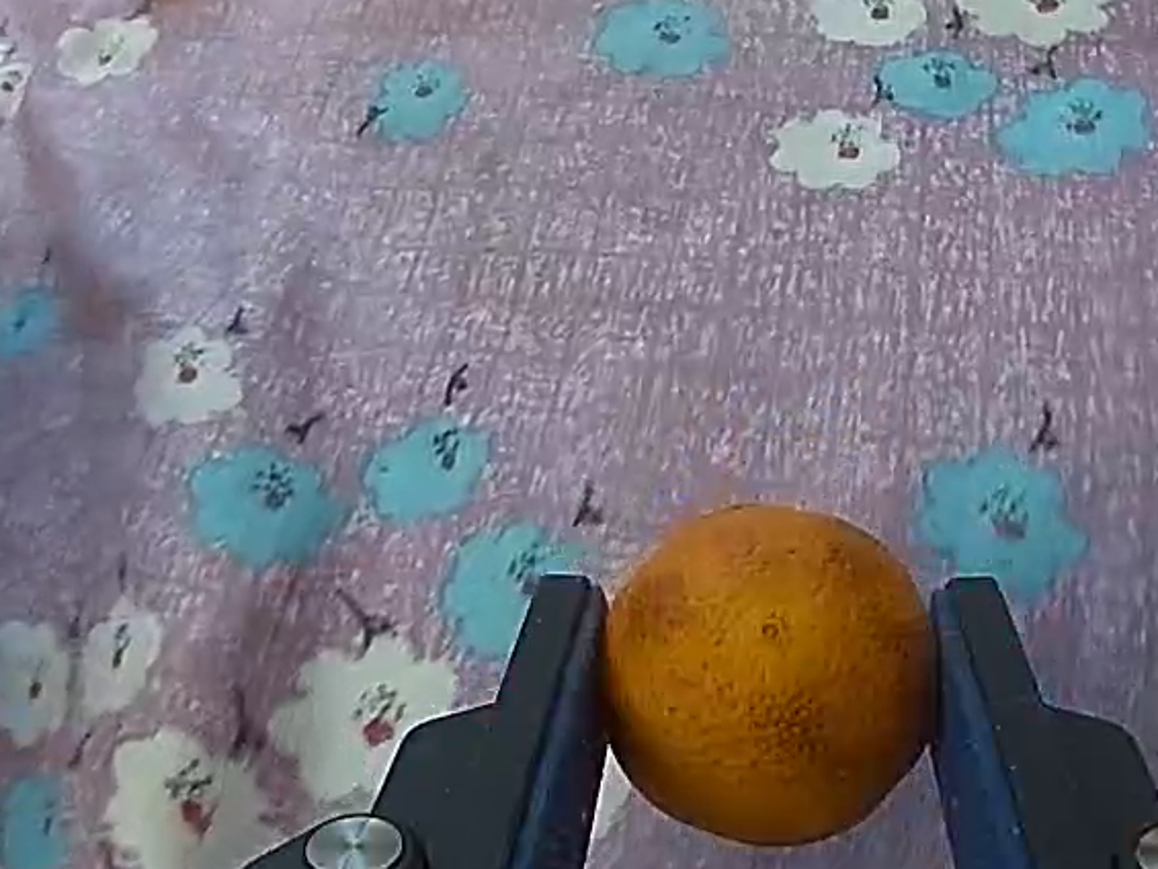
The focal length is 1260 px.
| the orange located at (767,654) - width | 2.9cm |
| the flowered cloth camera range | 23.0cm |
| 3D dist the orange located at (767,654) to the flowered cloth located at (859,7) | 15.2cm |
